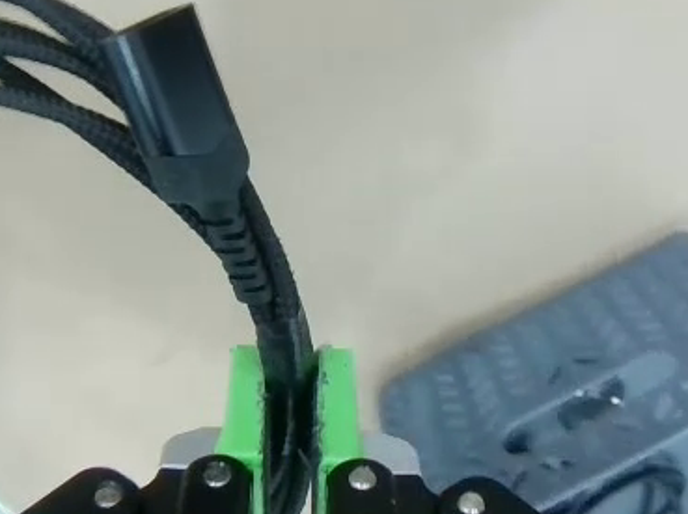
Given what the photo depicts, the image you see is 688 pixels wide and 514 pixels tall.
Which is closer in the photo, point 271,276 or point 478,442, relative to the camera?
point 271,276

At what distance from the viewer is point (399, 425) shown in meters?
0.33

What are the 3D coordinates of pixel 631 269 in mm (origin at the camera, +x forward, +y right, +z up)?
(329, 148, -8)

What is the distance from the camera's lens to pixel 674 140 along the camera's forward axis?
309mm

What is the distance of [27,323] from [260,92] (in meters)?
0.17

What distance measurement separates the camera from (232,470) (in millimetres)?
105

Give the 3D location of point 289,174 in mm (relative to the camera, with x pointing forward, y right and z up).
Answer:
(303, -24, 37)

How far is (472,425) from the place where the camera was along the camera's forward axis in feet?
0.98

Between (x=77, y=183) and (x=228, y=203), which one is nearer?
(x=228, y=203)

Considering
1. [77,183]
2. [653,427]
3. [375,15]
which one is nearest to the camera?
[653,427]

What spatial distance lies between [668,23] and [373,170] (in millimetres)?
158

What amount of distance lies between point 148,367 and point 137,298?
0.141 ft

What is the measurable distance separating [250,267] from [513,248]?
0.23 m

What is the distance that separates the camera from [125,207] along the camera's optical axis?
0.30 m

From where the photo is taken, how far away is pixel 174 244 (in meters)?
0.32

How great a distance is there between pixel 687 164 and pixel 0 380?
1.279 feet

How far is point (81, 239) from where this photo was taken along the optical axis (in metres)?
0.31

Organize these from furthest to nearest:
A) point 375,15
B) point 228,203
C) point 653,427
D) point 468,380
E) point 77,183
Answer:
1. point 468,380
2. point 77,183
3. point 375,15
4. point 653,427
5. point 228,203

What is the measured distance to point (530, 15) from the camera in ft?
0.91

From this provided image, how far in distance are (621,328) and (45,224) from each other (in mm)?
278

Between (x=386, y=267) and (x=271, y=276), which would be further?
(x=386, y=267)

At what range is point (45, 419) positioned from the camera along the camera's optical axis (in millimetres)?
361

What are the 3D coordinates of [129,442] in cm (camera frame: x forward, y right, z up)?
(37.1, -12.4, -10.9)
